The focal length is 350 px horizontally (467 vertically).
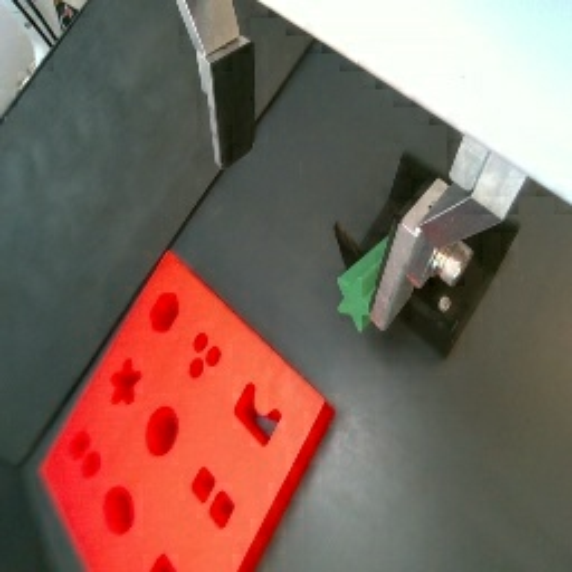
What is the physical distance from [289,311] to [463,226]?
29.8 centimetres

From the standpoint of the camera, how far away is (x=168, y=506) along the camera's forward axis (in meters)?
0.322

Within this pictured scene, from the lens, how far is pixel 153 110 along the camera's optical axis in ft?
1.445

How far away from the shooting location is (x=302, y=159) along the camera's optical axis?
17.51 inches

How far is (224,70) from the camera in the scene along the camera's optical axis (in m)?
0.121

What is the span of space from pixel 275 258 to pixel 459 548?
0.904 ft

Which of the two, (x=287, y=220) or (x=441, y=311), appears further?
(x=287, y=220)

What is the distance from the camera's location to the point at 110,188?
439 mm

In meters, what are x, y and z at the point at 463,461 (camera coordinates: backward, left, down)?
(-0.299, -0.159, 0.112)

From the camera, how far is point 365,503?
1.033ft

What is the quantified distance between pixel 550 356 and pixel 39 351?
0.558 meters

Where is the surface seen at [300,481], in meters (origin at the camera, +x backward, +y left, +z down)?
(-0.338, -0.021, 0.141)

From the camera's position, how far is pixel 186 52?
441mm

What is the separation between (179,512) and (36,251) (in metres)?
0.299

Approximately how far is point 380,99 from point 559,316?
0.261m

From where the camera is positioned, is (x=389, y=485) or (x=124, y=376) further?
(x=124, y=376)

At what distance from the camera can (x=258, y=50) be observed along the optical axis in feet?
1.528

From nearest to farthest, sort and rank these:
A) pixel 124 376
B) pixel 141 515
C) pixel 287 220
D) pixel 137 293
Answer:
pixel 141 515 < pixel 124 376 < pixel 287 220 < pixel 137 293

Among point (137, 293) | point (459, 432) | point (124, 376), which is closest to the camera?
point (459, 432)

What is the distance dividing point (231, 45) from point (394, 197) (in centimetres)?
29.5

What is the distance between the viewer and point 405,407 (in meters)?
0.326

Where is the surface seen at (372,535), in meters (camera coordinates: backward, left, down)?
(-0.306, -0.082, 0.163)

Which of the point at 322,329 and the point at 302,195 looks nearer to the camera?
the point at 322,329
